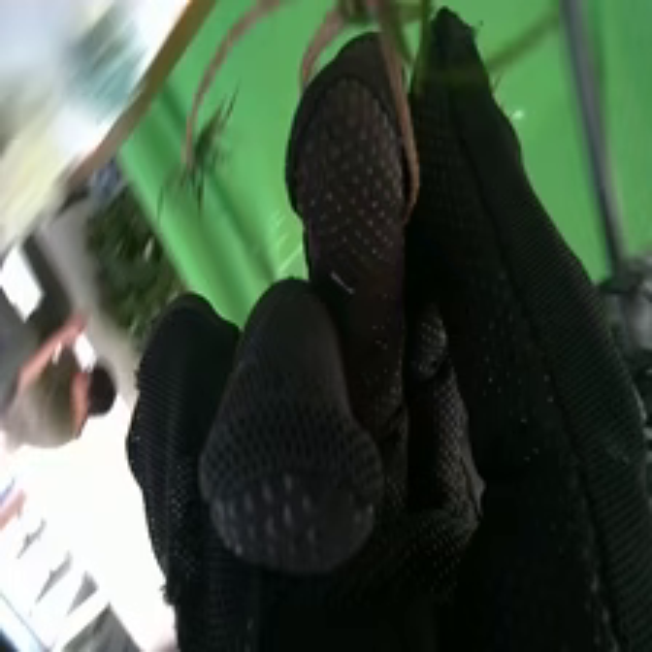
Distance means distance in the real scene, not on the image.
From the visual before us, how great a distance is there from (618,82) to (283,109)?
110.5cm

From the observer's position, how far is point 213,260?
136.6 cm

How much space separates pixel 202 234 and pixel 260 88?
1.370ft

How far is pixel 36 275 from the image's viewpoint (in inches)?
76.95

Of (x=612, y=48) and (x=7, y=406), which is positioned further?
(x=7, y=406)

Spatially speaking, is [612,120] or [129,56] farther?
[612,120]

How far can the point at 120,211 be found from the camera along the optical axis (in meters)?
2.561

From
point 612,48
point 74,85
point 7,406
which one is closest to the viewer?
point 74,85

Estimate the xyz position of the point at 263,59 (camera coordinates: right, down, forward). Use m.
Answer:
(-0.231, -0.521, 1.149)

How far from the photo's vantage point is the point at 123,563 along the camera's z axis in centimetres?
288.9

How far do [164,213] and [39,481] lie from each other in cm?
241.5

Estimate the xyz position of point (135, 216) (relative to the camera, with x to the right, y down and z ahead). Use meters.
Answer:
(-1.526, -0.474, 2.573)

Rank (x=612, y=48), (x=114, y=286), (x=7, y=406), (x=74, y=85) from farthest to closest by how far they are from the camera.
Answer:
(x=114, y=286) > (x=7, y=406) > (x=612, y=48) > (x=74, y=85)

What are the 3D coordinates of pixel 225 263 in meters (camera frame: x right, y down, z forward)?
(-0.433, -0.142, 1.373)

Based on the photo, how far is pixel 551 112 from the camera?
3.599ft

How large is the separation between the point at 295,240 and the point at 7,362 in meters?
1.654

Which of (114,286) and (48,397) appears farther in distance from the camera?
(114,286)

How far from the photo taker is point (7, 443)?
6.055 feet

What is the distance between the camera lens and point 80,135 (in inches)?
12.08

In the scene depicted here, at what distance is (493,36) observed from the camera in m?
1.014

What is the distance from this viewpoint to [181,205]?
1.317 meters

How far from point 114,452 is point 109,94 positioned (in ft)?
9.583

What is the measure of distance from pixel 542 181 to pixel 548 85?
0.581ft
